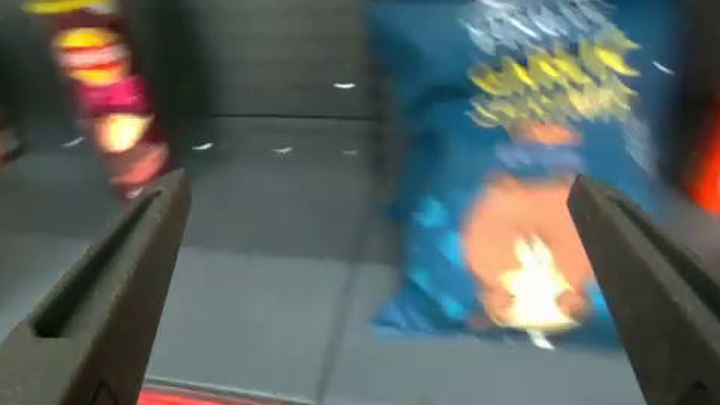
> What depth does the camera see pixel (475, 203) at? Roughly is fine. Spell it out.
three hundred twelve millimetres
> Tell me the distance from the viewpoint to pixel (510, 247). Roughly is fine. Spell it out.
three hundred nine millimetres
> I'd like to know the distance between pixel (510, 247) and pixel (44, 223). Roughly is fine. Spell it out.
four hundred forty-two millimetres
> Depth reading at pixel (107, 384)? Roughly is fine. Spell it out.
seventy-seven millimetres
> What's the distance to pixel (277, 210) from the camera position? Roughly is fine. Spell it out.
four hundred sixty-one millimetres
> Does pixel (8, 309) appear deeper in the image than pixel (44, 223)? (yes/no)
no
